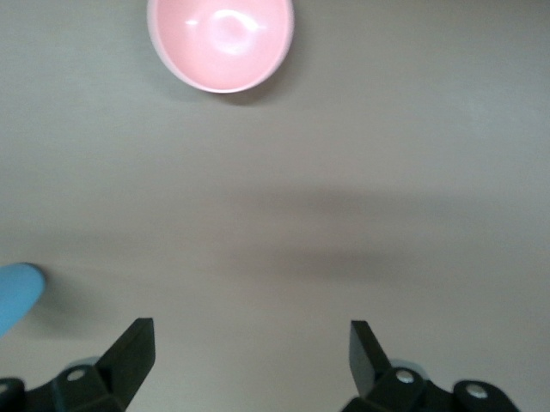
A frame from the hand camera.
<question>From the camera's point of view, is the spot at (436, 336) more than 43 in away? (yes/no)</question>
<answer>No.</answer>
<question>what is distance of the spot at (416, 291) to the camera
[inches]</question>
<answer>17.7 in.</answer>
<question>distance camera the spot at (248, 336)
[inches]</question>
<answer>17.9 in.</answer>
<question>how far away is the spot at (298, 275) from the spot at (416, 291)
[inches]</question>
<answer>6.4 in.</answer>
